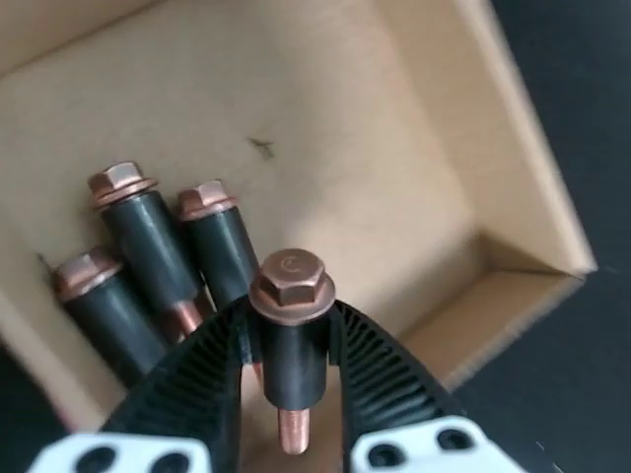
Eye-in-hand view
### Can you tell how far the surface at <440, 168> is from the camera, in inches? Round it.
8 in.

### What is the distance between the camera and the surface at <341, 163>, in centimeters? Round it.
18 cm.

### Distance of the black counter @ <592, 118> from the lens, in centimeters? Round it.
21 cm.

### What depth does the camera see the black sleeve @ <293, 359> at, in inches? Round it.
5 in.

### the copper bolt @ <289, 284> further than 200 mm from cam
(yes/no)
No.

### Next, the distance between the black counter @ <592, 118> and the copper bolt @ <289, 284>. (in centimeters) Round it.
18 cm.

